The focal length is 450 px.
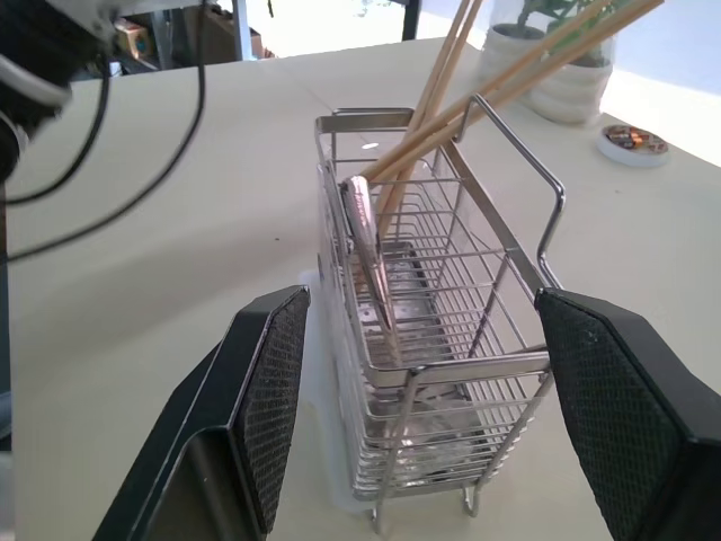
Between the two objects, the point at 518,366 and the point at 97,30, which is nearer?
the point at 518,366

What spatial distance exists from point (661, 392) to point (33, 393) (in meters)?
0.347

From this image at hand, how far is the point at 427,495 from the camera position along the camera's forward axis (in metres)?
0.256

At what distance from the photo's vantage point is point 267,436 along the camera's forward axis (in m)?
0.069

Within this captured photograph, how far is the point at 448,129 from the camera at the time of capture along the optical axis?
267 millimetres

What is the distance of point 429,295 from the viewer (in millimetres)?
356

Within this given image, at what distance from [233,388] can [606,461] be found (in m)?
0.060

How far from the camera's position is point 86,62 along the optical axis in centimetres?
25.0

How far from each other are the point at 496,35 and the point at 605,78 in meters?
0.168

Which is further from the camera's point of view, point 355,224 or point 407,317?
point 407,317

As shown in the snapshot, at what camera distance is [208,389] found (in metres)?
0.063

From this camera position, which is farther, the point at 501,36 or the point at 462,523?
the point at 501,36

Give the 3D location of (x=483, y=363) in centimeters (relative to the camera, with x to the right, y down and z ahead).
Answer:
(4.5, 3.3, 15.8)

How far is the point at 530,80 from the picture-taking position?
0.779 ft

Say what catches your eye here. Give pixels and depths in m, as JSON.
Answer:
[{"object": "metal spoon", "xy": [371, 254], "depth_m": 0.209}]

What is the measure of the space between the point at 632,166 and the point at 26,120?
2.040 feet

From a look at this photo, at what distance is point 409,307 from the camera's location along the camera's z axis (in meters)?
0.348

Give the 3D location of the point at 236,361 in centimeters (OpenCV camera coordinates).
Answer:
(-1.8, 1.4, 6.7)
